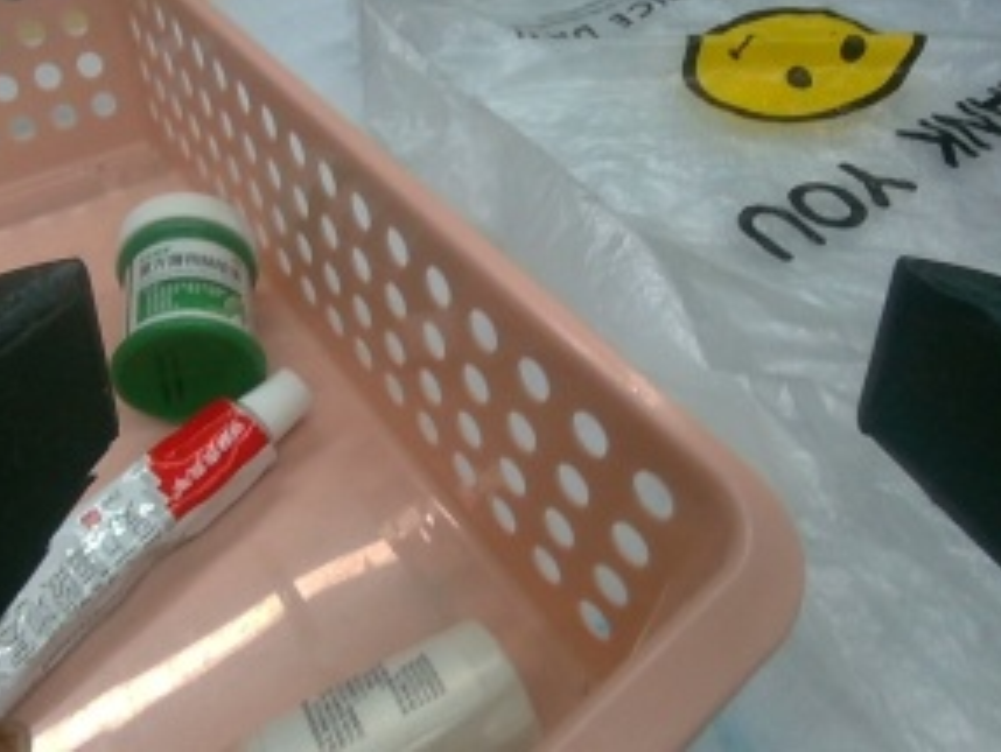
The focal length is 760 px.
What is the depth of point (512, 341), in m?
0.142
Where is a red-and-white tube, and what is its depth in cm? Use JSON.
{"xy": [120, 543], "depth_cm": 17.4}
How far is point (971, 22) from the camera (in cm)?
38.2
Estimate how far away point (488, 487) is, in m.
0.174
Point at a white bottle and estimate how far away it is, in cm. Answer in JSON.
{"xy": [407, 701], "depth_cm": 13.7}
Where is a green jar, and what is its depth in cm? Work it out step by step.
Position in the image: (180, 299)
Edge pixels: (124, 307), (250, 307)
Apparent size = 250 - 124 = 126 px
Physical size ~ 3.2 cm
Distance from the camera = focal length * physical size / apparent size = 760 * 3.2 / 126 = 19.3 cm
